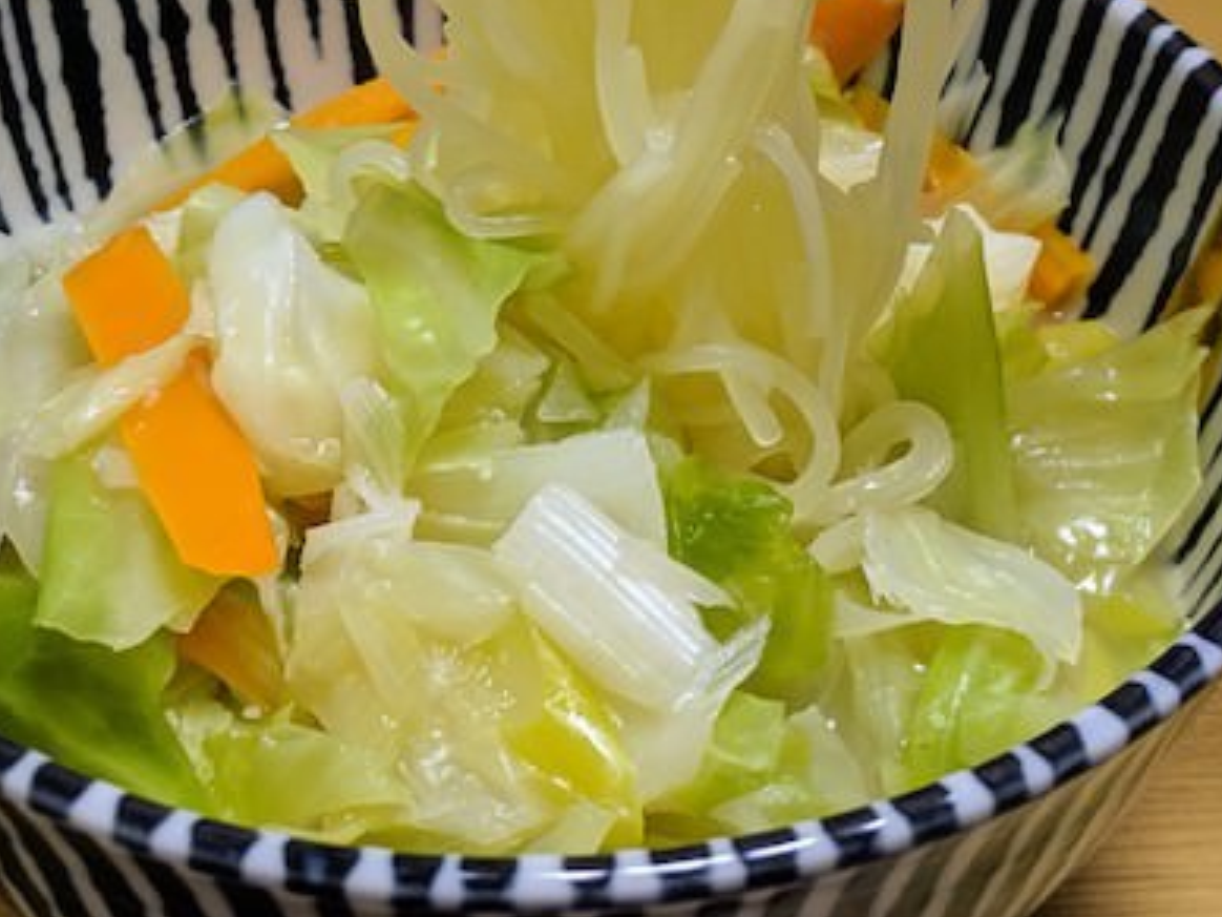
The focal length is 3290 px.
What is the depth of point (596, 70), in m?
0.296
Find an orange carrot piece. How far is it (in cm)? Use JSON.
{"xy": [322, 115], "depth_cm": 33.1}
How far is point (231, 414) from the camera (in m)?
0.287
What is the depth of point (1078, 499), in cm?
30.4
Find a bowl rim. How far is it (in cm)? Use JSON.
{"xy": [423, 868], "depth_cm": 23.8}
